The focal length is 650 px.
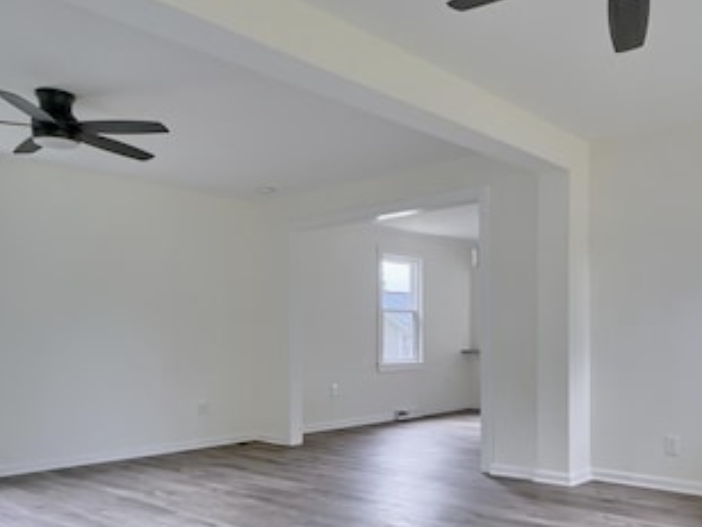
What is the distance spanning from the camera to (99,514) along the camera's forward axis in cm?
432

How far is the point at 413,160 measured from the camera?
541 cm

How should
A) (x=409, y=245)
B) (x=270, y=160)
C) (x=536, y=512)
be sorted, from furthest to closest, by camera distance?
(x=409, y=245)
(x=270, y=160)
(x=536, y=512)

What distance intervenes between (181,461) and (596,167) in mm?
4360

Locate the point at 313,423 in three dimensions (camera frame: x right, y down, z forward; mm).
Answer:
(-400, 1862, 7570)

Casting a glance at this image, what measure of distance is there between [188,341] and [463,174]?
325cm

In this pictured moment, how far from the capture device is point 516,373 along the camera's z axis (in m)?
4.79

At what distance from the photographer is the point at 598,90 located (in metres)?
3.71

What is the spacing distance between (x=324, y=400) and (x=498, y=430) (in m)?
3.20

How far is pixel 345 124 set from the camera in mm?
4521

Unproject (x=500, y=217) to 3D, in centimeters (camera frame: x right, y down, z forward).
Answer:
(118, -35, 502)

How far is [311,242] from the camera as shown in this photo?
7740mm

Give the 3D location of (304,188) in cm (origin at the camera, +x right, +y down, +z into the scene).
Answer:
(-40, -70, 661)

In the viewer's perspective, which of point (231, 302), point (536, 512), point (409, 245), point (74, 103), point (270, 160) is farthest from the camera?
point (409, 245)

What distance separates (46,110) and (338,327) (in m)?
4.35

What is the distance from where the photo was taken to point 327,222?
21.5 feet

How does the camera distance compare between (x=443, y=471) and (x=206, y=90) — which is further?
(x=443, y=471)

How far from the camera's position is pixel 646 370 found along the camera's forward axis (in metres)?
4.23

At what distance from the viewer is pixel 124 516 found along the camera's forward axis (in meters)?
4.23

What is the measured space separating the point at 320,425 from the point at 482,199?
373 cm

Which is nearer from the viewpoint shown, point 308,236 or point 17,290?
point 17,290

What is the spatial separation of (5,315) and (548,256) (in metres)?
4.32
